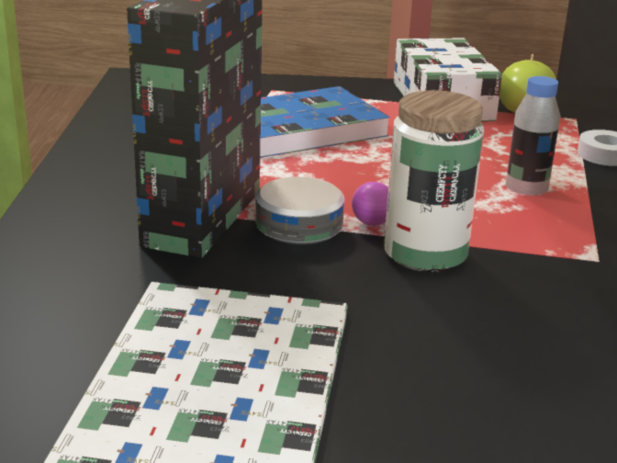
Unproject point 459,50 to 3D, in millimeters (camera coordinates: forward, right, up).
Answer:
(1252, 199, 237)

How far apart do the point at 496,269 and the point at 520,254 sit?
0.04 m

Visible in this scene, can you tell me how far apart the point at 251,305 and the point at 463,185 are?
208 mm

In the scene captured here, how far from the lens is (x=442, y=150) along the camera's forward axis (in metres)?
0.79

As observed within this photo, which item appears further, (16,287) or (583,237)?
(583,237)

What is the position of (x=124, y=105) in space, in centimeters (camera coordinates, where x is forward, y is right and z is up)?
(121.0, -23.6, 16.2)

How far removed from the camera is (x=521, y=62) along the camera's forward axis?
1202 mm

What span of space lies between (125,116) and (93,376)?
0.55 metres

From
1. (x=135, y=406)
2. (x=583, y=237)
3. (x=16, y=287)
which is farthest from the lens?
(x=583, y=237)

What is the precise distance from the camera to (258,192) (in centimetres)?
90.8

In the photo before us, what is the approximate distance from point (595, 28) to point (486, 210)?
171.5cm

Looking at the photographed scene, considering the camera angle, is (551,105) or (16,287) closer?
(16,287)

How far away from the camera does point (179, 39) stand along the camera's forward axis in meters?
0.77

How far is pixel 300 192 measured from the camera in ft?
2.98

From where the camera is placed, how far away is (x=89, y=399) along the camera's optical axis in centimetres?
65.2

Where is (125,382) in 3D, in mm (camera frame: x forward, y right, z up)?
(671, -130, -107)

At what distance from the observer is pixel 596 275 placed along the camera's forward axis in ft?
2.81

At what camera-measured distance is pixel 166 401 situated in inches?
25.70

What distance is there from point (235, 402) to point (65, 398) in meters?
0.12

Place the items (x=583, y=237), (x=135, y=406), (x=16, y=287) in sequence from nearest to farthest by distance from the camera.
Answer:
(x=135, y=406) → (x=16, y=287) → (x=583, y=237)

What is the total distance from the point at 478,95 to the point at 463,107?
39.0cm

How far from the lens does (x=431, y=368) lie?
2.353 ft
